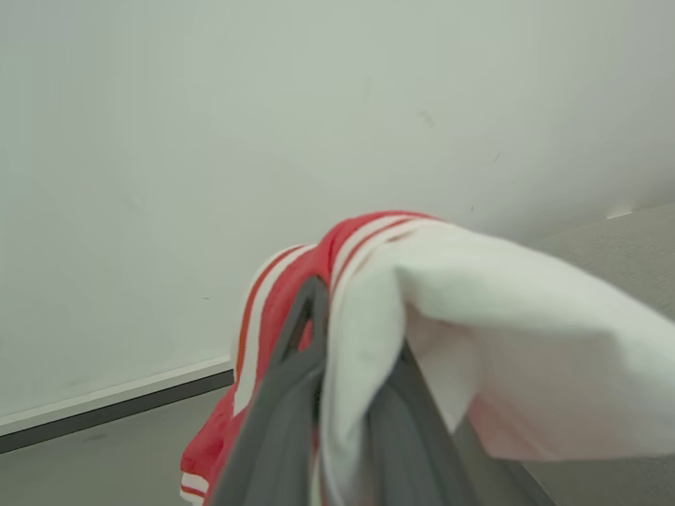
Give me the depth of the point at (660, 70). [metres] Round it.
Answer: 0.86
Quick one: depth of the point at (541, 470) in metres? Round it.
Answer: 0.54
camera to the point at (552, 337) distance pls
[metres] Round it.
Answer: 0.08
How much distance separates the camera from the point at (441, 63) in metres? Round it.
Answer: 0.65
distance from camera to the point at (155, 480) in metres? Round it.
Answer: 0.65
how far away is the point at (393, 133) from the camera in this shot
[metres] Round it.
Answer: 0.68
I'm wondering how far the point at (393, 133) is from the point at (155, 480). [metres] Round it.
Answer: 0.62
the point at (333, 215) further than 1 m from cam
(Y/N)
Answer: N
